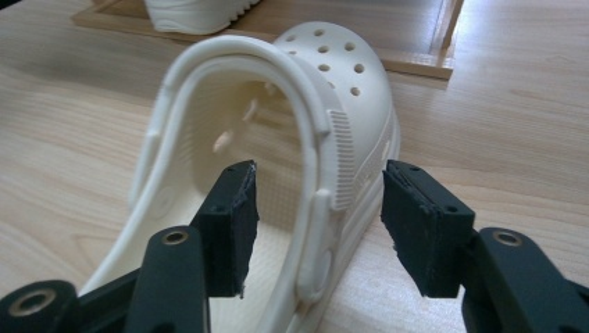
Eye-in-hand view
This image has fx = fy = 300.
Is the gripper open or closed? The gripper is open, with a gap between its two fingers.
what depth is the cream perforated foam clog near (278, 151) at The cream perforated foam clog near (278, 151) sits about 0.223 m away.
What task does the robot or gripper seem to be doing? It seems to be about to pick up a shoe, perhaps to put it on the wooden rack.
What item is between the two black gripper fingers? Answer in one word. Clog
